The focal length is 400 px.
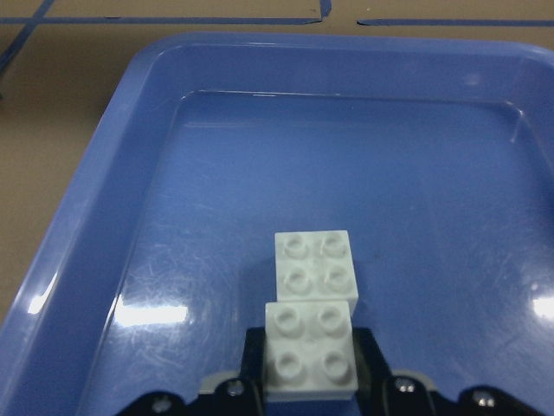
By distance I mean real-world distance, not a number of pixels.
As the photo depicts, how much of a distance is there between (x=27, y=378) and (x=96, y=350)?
3.1cm

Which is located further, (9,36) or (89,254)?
(9,36)

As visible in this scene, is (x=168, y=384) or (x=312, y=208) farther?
(x=312, y=208)

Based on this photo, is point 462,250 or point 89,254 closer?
point 89,254

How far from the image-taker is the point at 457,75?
0.816ft

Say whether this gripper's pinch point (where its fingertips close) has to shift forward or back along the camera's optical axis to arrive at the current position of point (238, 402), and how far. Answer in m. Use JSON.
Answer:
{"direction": "back", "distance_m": 0.054}

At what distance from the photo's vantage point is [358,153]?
23.1cm

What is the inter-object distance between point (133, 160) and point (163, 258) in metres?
0.06

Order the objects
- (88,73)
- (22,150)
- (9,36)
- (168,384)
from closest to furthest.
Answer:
(168,384)
(22,150)
(88,73)
(9,36)

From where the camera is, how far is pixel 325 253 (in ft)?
0.55

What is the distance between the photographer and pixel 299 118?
0.820ft

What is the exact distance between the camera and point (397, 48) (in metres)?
0.24

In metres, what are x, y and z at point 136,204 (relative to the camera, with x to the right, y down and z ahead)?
(-0.075, -0.001, 0.205)

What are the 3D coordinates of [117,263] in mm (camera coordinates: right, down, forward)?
(-76, 27, 184)

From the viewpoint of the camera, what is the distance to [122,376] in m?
0.16

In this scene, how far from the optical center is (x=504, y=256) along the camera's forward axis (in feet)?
0.62

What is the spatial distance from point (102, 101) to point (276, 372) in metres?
0.21

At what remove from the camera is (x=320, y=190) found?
0.704ft

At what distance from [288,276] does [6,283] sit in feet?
0.43

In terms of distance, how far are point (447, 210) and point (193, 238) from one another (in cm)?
13.0

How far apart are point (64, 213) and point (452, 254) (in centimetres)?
17.5

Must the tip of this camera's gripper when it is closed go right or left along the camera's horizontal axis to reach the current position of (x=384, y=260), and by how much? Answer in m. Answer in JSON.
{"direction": "right", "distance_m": 0.037}

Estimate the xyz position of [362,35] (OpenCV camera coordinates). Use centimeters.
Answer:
(6.3, -13.3, 31.3)

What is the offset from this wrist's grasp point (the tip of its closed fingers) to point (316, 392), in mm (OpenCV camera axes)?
(1, 4, -23)

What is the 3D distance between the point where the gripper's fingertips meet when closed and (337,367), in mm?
22

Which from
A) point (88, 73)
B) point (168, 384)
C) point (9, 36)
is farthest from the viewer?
point (9, 36)

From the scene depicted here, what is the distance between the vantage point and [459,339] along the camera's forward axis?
6.51 inches
